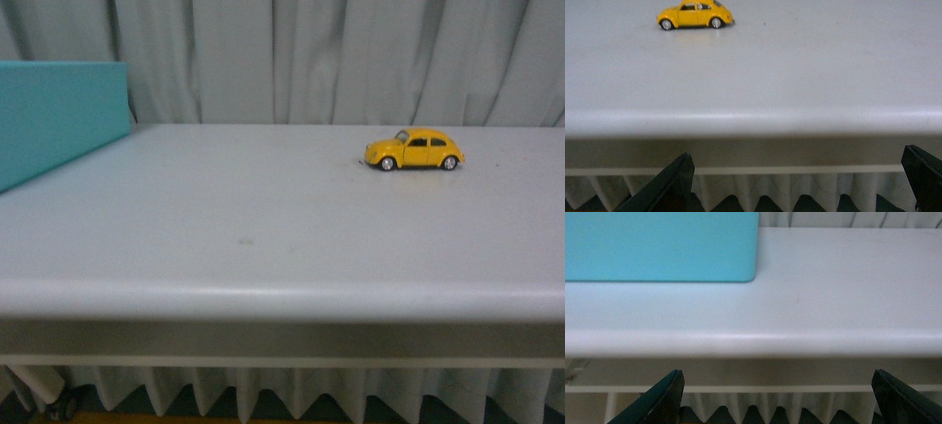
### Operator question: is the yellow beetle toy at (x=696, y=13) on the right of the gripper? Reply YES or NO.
NO

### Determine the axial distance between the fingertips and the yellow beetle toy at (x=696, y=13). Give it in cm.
35.0

